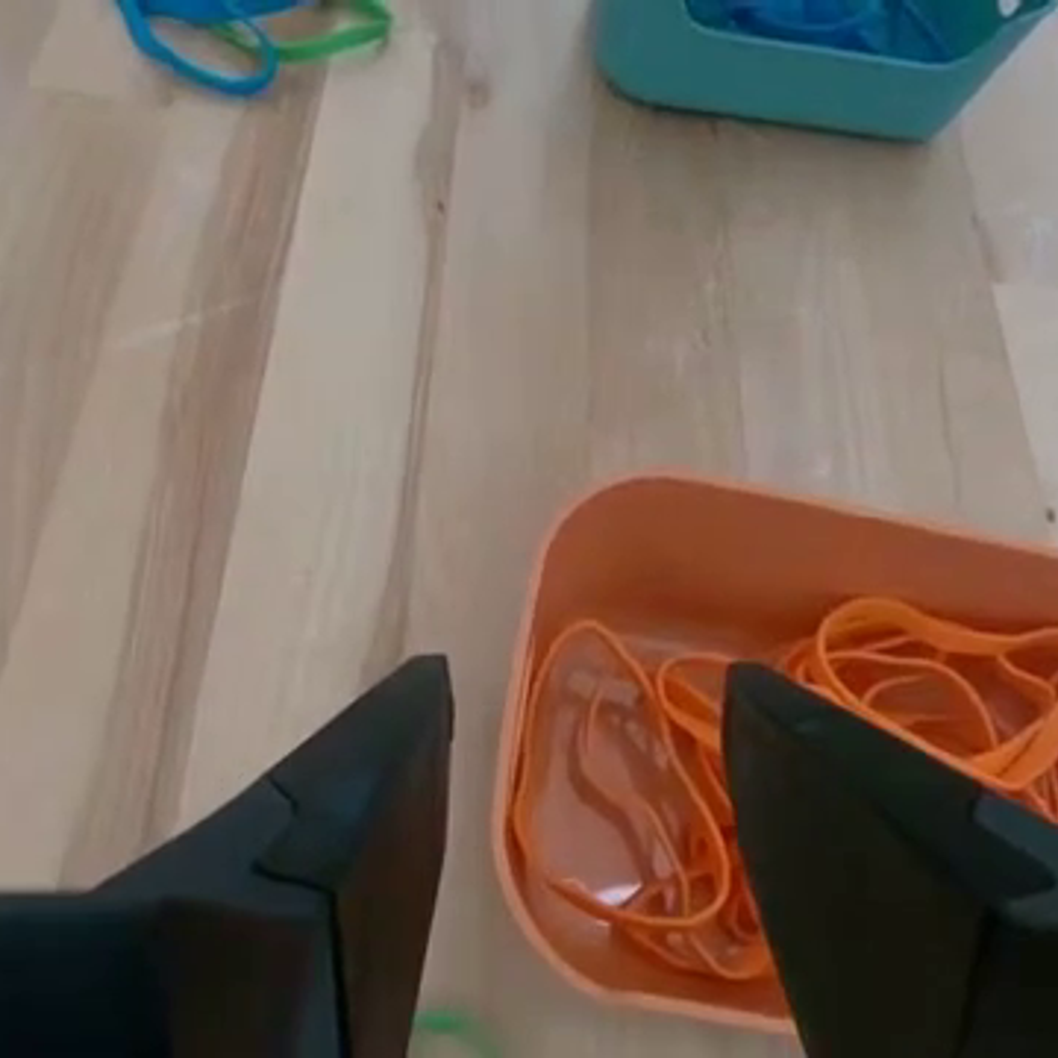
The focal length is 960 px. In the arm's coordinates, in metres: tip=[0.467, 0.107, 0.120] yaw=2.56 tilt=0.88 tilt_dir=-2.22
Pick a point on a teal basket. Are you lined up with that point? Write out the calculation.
Teal basket: at (683, 63)
Going straight down, the gripper lands at: (514, 877)
Gap right in the picture ≈ 0.056 m
Gap up in the picture ≈ 0.257 m
Picture right, in the arm's axes = (cos(yaw), sin(yaw)) = (cos(2.56), sin(2.56)) = (-0.836, 0.549)
Picture up, in the arm's axes = (-sin(yaw), cos(yaw)) = (-0.549, -0.836)
Move = gap right × picture right + gap up × picture up = 0.056 × (-0.836, 0.549) + 0.257 × (-0.549, -0.836) = (-0.188, -0.184) m
Goal = tip + move = (0.467, 0.107) + (-0.188, -0.184) = (0.279, -0.077) m
Distance to move = √((-0.188)² + (-0.184)²) = 0.263 m
Lined up (within 0.02 m)? 0.263 ≥ 0.02, so no
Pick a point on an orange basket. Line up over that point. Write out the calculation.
Orange basket: at (700, 562)
Going straight down, the gripper lands at: (514, 877)
Gap right in the picture ≈ 0.041 m
Gap up in the picture ≈ 0.065 m
Picture right, in the arm's axes = (cos(yaw), sin(yaw)) = (cos(2.56), sin(2.56)) = (-0.836, 0.549)
Picture up, in the arm's axes = (-sin(yaw), cos(yaw)) = (-0.549, -0.836)
Move = gap right × picture right + gap up × picture up = 0.041 × (-0.836, 0.549) + 0.065 × (-0.549, -0.836) = (-0.070, -0.032) m
Goal = tip + move = (0.467, 0.107) + (-0.070, -0.032) = (0.397, 0.075) m
Distance to move = √((-0.070)² + (-0.032)²) = 0.077 m
Already lined up (within 0.02 m)? 0.077 ≥ 0.02, so no
